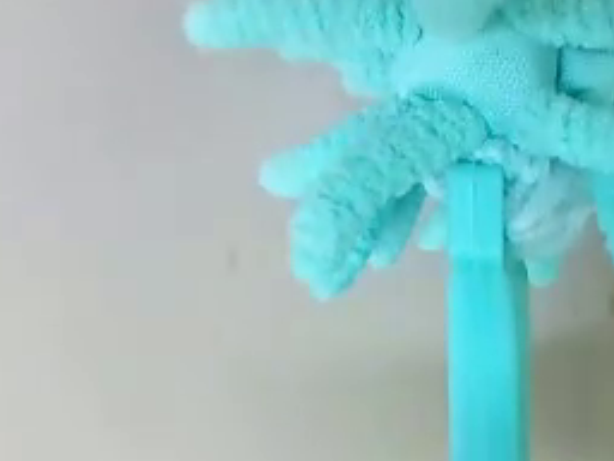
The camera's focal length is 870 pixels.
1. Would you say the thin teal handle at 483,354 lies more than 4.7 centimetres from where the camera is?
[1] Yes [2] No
1
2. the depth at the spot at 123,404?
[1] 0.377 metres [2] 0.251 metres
2
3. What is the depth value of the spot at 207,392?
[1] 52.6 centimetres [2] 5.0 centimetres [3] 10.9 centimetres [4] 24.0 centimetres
4
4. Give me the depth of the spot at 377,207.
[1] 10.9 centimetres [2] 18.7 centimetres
1
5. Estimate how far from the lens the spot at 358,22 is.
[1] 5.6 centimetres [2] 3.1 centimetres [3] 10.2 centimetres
3
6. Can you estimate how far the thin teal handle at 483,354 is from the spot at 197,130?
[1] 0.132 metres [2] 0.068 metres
1
